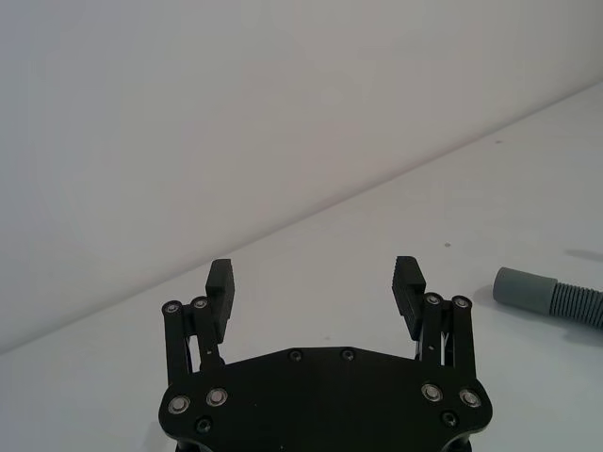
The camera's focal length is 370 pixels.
Tell me the distance between the camera and the spot at pixel (40, 132). Measure in mm. Digits only.
311
Tell me the distance between the camera and the spot at pixel (387, 201). Measure in mm. Digits only.
487
Tell me the distance between the camera and the spot at pixel (174, 286). Measure in mm. Digits only.
426
Tell me the distance between the camera and the spot at pixel (457, 265). Measure in mm. Digits only.
360
Tell me the distance between the camera and the spot at pixel (117, 78). Measure in mm. Digits only.
320
Tell me the distance between the camera and the spot at pixel (95, 94). Measure in mm. Digits only.
317
Can you tell how far the spot at pixel (527, 60) is from the camera, in mm? Digits only.
579
Q: distance between the spot at pixel (457, 265) and the spot at pixel (117, 78), in mm? Digits only.
356
